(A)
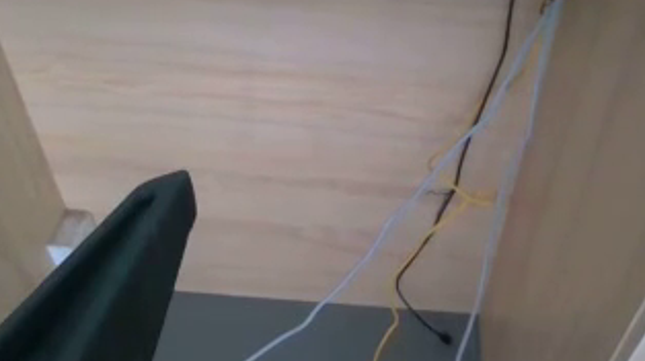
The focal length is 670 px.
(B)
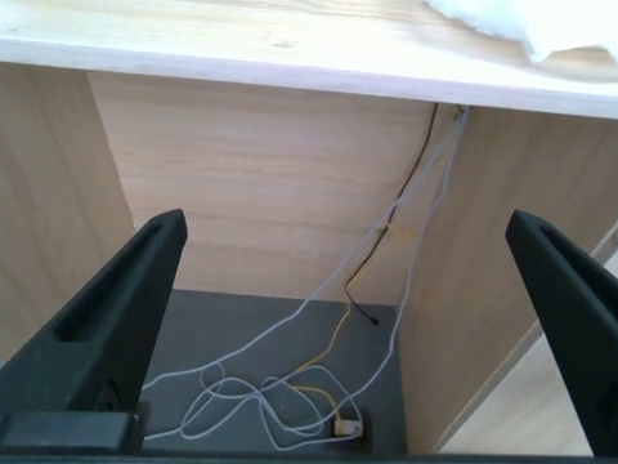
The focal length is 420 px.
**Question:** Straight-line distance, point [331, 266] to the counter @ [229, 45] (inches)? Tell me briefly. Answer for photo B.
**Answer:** Just about 36.4 inches.

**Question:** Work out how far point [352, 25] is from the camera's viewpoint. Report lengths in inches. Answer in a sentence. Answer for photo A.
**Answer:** It's 35.6 inches away.

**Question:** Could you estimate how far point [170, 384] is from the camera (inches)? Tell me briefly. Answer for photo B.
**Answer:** Somewhere near 43.6 inches.

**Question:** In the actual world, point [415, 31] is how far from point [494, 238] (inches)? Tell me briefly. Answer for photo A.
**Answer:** 15.7 inches

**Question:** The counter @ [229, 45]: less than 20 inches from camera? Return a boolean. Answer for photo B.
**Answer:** true

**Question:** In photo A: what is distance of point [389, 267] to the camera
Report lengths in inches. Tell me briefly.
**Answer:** Roughly 47.9 inches.

